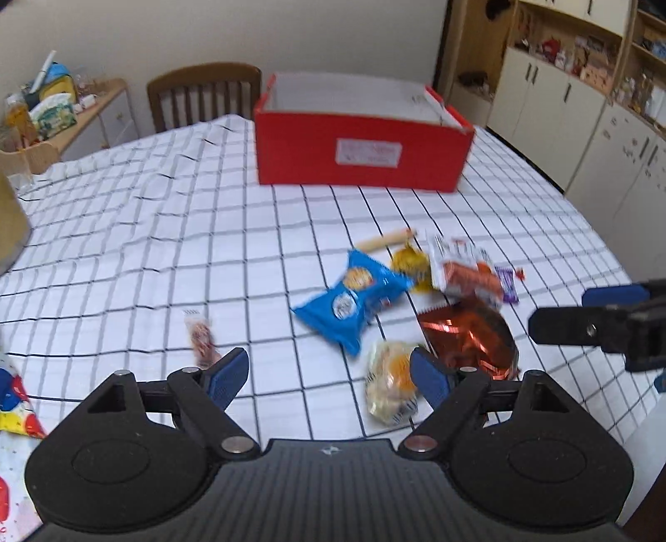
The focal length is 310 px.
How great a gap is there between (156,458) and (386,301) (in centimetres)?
24.1

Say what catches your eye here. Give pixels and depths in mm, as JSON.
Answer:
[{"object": "pale round bun pack", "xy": [391, 384], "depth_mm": 206}, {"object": "wooden chair", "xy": [204, 92], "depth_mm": 968}, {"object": "small brown snack stick", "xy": [202, 338], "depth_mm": 239}, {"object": "open red box", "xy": [362, 154], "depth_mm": 371}, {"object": "shiny red foil bag", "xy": [470, 338], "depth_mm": 209}, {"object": "yellow pack", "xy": [412, 263], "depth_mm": 281}]

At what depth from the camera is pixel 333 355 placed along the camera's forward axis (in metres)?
0.254

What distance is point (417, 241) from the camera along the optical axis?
1.155 feet

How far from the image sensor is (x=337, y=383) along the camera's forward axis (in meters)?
0.238

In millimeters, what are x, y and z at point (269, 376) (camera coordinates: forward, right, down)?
(237, -47, 79)

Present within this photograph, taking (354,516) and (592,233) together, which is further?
(592,233)

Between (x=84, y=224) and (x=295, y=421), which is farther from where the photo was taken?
(x=84, y=224)

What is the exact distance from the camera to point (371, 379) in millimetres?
216

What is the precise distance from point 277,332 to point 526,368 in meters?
0.240

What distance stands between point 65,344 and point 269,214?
0.920 feet

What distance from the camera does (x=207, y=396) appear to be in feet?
0.258

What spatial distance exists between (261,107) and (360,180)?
0.163m

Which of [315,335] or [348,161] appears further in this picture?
[348,161]

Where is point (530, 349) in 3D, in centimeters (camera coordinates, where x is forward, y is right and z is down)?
(26.3, 20.5, 7.2)

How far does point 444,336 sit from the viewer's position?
21.5 cm

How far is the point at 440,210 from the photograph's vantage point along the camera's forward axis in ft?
1.301

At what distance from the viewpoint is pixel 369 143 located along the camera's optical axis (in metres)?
0.358
